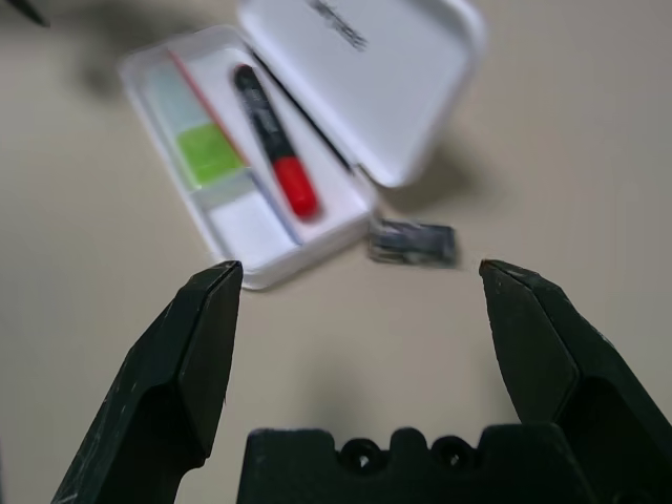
| estimated 3D distance, point (51, 62) to point (179, 416) (m) | 0.328 |
| distance from camera to point (442, 88) (m) | 0.171 |
| point (84, 356) z-depth (m) | 0.187 |
